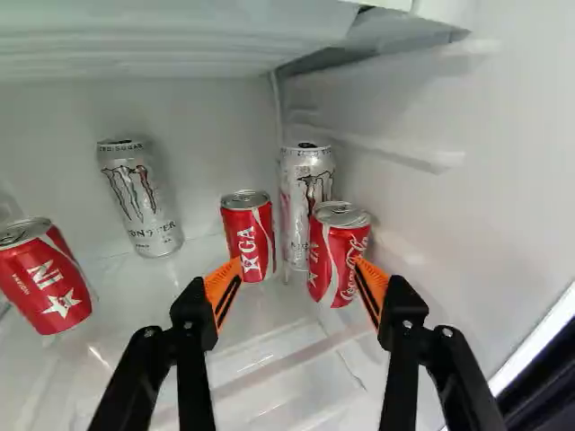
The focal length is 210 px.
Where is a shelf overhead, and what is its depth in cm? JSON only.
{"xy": [181, 40], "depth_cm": 11.4}
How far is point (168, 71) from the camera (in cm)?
21.5
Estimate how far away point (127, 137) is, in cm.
28.2
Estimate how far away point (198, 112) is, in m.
0.304
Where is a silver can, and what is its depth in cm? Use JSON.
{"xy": [305, 202], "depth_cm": 22.9}
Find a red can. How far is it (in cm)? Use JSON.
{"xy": [247, 235], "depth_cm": 23.0}
